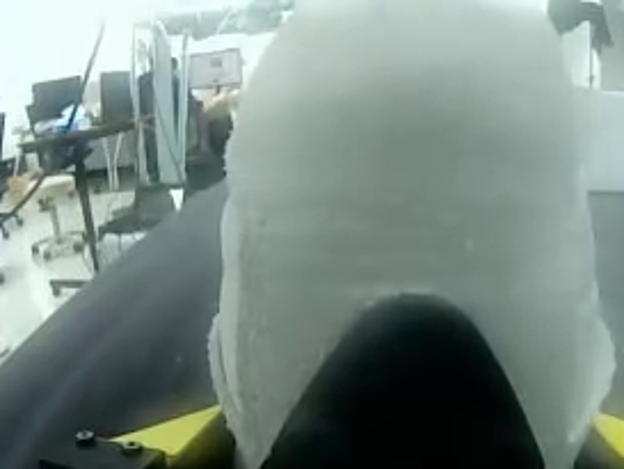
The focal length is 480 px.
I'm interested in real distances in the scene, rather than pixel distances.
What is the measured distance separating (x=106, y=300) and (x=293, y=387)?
7.96 inches

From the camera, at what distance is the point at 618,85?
419.3 centimetres

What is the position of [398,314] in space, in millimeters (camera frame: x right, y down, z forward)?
(13, 13, 74)

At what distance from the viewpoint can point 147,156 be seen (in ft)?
7.02

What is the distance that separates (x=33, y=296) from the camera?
7.111ft

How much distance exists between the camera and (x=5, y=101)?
13.556ft

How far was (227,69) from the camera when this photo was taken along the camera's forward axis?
13.981 ft

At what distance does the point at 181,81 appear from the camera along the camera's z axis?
2.14 m

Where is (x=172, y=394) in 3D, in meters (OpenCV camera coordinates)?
(-0.052, 0.057, 0.164)

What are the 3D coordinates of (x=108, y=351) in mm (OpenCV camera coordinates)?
(-92, 50, 197)

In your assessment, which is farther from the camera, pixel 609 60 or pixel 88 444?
pixel 609 60

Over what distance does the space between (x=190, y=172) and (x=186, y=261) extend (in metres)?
2.14

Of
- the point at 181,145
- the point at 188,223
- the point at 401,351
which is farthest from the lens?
the point at 181,145

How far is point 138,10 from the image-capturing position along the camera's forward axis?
1801 millimetres

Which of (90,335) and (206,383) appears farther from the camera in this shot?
(90,335)

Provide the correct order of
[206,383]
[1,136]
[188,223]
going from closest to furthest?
[206,383] → [188,223] → [1,136]

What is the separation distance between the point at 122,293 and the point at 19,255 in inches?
123.63

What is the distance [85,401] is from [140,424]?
31mm

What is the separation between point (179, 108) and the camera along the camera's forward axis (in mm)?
2165

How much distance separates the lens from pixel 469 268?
7.4 centimetres

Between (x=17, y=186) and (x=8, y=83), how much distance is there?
1.21 m

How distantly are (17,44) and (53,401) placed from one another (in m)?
5.33

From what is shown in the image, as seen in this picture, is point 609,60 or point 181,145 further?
point 609,60
